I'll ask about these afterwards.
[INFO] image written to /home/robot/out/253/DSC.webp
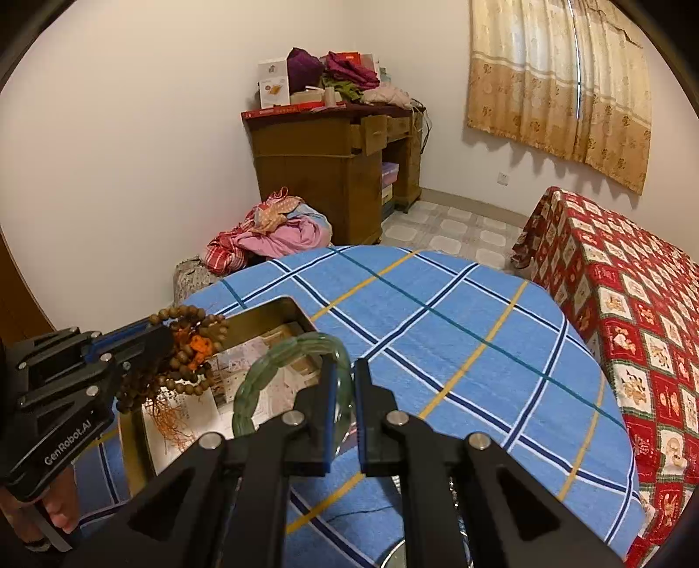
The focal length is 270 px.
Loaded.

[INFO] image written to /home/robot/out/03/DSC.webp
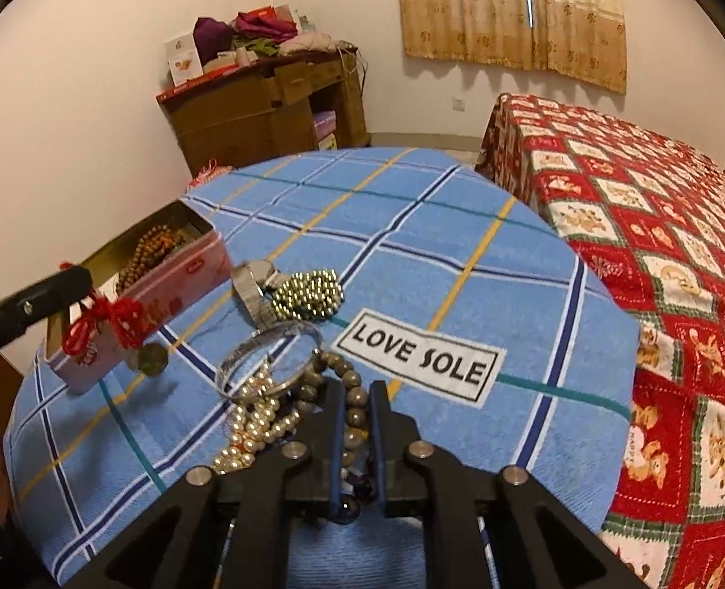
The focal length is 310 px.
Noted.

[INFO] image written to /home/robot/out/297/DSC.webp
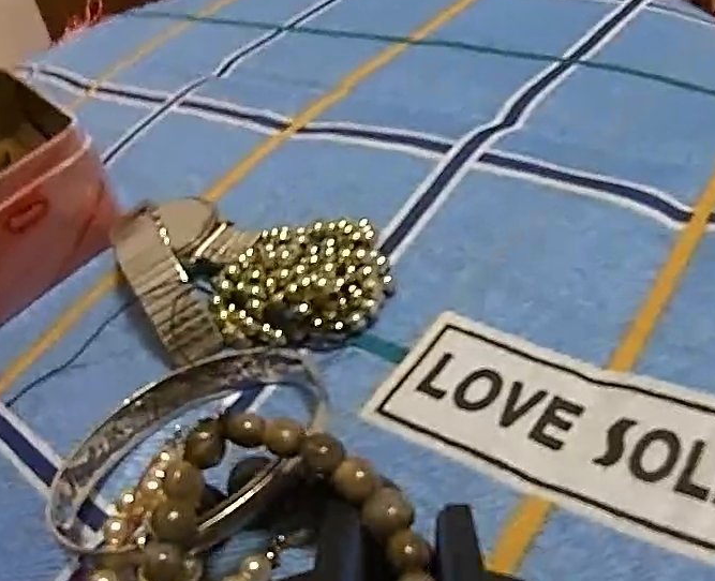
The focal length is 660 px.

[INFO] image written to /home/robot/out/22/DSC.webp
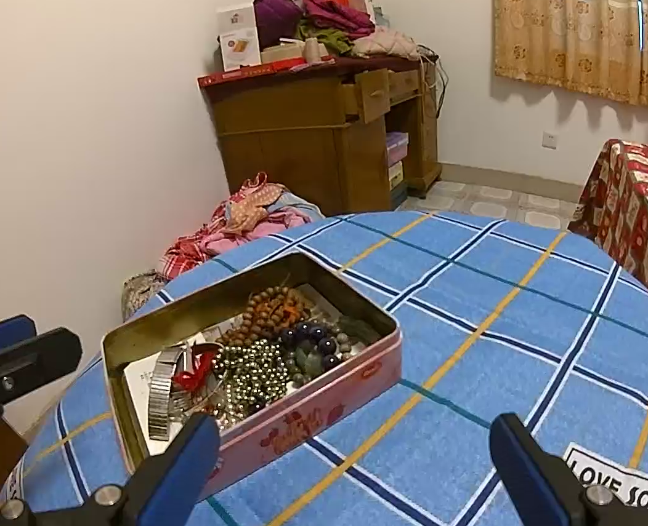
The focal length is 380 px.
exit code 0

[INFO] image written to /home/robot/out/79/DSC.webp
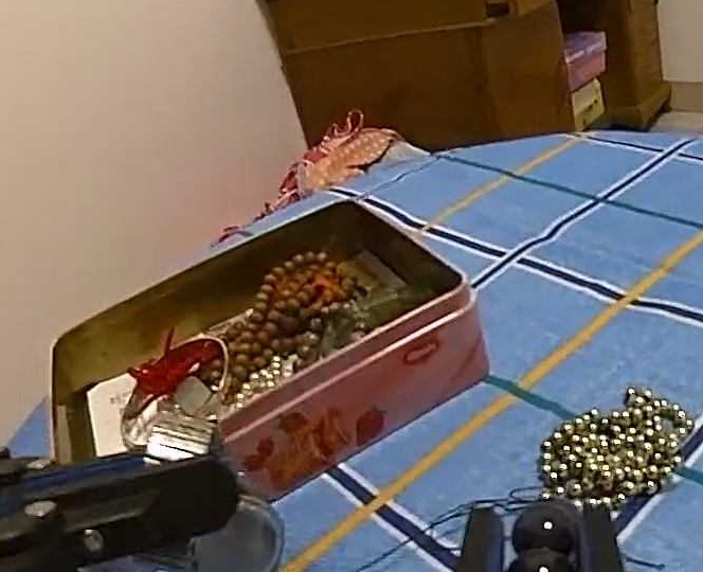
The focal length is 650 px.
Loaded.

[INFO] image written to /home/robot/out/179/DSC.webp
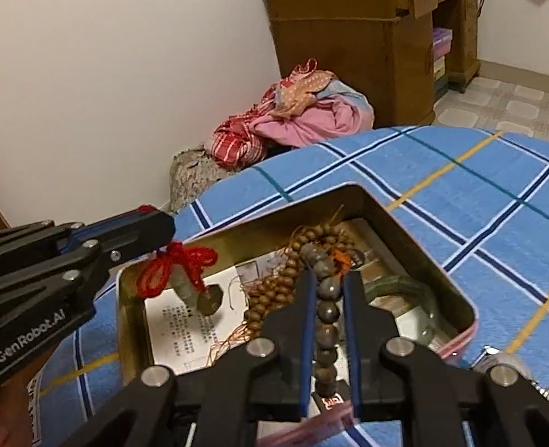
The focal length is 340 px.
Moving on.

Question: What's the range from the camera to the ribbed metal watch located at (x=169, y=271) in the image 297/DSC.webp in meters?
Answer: 0.18m

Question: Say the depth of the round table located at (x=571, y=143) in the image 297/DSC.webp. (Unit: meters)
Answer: 0.21m

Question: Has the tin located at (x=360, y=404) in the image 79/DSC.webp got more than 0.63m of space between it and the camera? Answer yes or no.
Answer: No

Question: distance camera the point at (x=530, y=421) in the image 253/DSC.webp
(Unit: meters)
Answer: 0.18m

